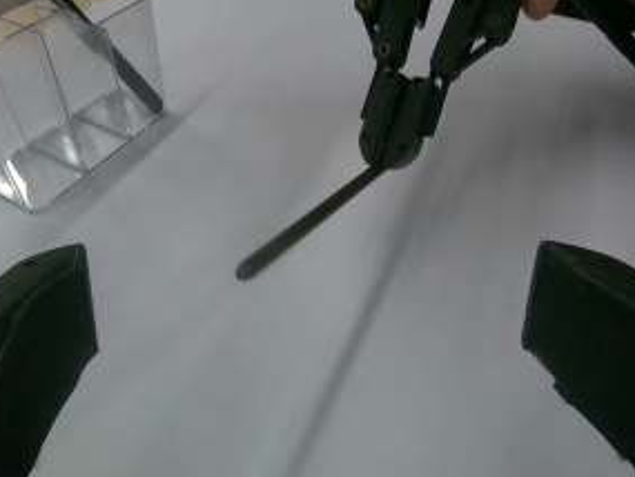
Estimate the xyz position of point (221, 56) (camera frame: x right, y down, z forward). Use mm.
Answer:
(-82, -155, 400)

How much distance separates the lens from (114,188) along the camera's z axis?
0.287 metres

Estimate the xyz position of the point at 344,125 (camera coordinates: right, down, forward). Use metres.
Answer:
(0.018, -0.082, 0.353)

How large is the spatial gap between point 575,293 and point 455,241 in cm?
20.4

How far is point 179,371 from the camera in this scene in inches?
8.49

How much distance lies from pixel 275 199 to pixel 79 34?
0.466 feet

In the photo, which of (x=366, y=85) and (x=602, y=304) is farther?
(x=366, y=85)

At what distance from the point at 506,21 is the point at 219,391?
192 millimetres

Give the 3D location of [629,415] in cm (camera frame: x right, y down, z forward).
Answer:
(4.6, 2.7, 7.9)

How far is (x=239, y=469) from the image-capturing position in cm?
19.2

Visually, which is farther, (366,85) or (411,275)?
(366,85)

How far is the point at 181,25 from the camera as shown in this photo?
0.431 m

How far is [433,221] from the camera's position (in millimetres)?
298

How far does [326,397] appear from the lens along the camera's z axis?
217mm

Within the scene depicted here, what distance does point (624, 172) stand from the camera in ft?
1.138

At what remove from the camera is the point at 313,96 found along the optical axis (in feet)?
1.224

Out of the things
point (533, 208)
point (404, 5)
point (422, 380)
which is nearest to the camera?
point (404, 5)

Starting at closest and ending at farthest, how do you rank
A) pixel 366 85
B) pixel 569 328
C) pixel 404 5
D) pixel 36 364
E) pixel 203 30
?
pixel 36 364 → pixel 569 328 → pixel 404 5 → pixel 366 85 → pixel 203 30

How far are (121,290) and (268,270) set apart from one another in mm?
78

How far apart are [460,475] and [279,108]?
26.4cm

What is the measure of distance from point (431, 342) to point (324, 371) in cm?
5.5

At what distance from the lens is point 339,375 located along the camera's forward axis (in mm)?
225

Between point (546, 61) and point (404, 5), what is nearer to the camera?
point (404, 5)
